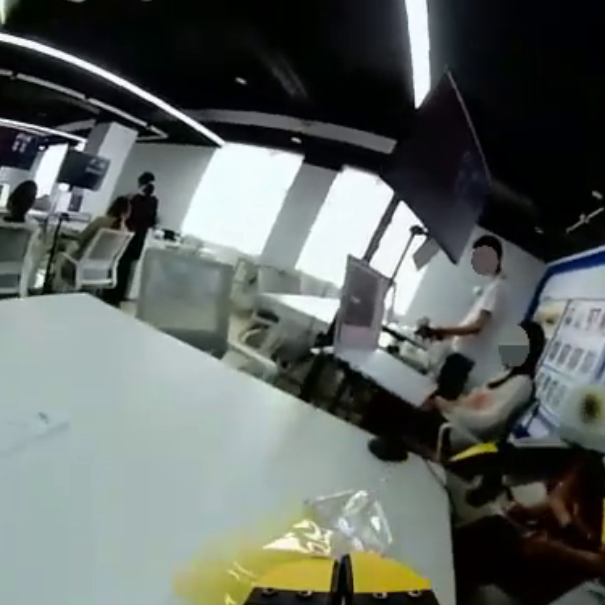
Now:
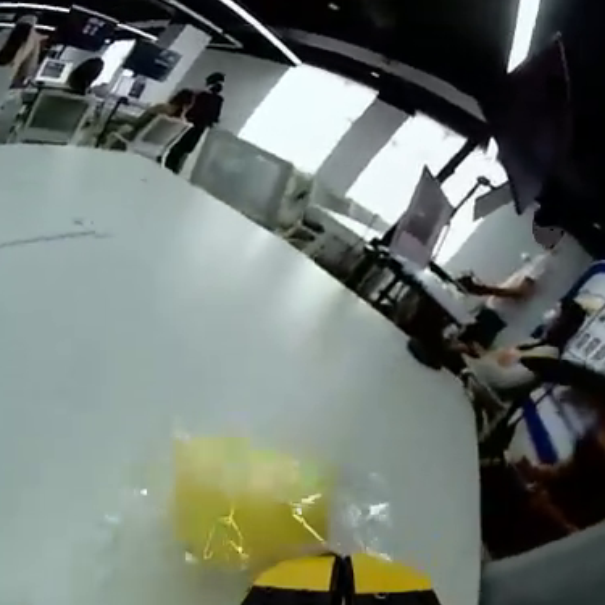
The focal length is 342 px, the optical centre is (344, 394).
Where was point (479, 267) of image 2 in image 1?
[435, 311]
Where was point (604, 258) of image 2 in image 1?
[555, 259]
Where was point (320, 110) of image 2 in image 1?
[252, 186]
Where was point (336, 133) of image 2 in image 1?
[273, 206]
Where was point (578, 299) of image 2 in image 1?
[540, 308]
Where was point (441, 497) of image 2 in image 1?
hidden
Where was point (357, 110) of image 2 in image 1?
[288, 179]
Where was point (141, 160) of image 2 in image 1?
[91, 303]
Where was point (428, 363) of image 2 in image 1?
[392, 458]
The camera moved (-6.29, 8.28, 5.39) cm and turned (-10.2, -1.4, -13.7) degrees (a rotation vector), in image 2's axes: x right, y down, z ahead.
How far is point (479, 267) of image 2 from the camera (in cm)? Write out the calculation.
Match in image 1: (435, 311)
Lens distortion: too large to triangulate
Estimated depth ≈ 406.9 cm
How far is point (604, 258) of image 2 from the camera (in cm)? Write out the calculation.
Match in image 1: (555, 259)
Lens distortion: too large to triangulate
Estimated depth ≈ 316.1 cm
